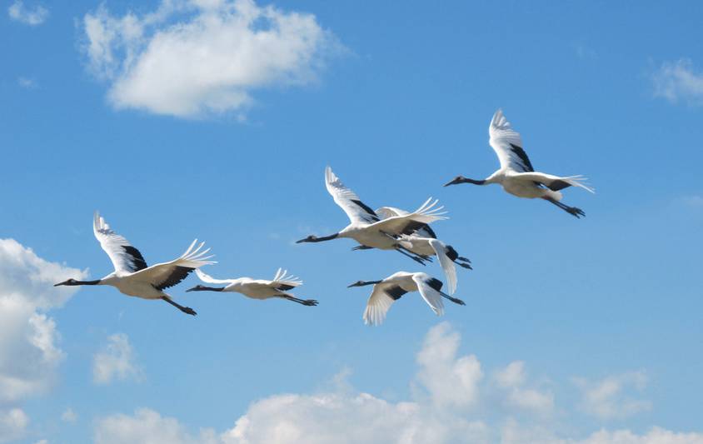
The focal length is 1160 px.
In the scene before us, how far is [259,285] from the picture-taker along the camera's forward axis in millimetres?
29219

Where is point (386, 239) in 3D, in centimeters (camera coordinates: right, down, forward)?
(90, 46, 3042)

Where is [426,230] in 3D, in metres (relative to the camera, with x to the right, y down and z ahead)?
(2.13, 0.24, 32.88)

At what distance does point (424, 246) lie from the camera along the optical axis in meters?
31.7

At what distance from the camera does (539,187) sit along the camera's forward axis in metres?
30.6

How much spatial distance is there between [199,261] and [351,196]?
9585mm

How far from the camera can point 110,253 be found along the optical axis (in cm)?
2988

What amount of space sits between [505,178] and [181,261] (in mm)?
10029

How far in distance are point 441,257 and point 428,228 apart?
3.47m

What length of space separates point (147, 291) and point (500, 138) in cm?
1090

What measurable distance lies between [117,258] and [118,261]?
24 centimetres

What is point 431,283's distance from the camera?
2897 centimetres

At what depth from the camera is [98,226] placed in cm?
3120

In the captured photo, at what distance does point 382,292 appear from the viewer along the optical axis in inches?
1265

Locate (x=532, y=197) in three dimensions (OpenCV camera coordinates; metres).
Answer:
(4.85, -0.65, 31.14)

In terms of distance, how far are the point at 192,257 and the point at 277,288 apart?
188 inches

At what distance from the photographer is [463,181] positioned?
33312 millimetres

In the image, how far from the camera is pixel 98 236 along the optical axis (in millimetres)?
30844
